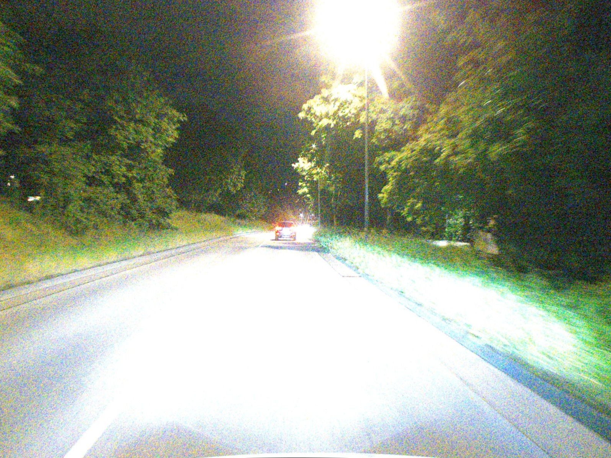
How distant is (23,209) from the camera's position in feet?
69.1

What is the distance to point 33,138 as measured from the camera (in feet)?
72.0

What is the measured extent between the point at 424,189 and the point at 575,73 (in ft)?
18.5

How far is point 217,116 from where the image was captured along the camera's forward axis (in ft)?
182

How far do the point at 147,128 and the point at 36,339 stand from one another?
688 inches

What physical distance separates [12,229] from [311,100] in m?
14.2

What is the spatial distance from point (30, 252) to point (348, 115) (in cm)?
1385

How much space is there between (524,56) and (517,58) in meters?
0.33

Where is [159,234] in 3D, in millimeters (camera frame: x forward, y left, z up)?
(28028, 6693, -225)

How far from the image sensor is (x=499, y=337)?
7219 millimetres

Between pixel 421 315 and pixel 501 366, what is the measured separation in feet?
11.8

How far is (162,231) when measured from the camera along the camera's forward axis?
28.5 m

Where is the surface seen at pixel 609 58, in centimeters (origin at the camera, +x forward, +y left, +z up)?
(718, -351, 188)

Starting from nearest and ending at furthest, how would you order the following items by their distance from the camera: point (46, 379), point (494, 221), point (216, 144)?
point (46, 379) < point (494, 221) < point (216, 144)

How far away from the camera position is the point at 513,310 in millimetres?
7194

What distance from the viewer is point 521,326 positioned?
687cm

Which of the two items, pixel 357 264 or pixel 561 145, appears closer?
pixel 561 145

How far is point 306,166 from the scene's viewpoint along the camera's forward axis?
178 ft

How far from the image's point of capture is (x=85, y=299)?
1153 centimetres

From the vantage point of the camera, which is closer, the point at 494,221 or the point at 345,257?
the point at 494,221

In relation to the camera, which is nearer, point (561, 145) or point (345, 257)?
point (561, 145)

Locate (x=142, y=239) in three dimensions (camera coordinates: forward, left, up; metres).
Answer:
(23.63, 6.28, -0.39)

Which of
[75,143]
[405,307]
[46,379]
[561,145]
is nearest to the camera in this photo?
[46,379]
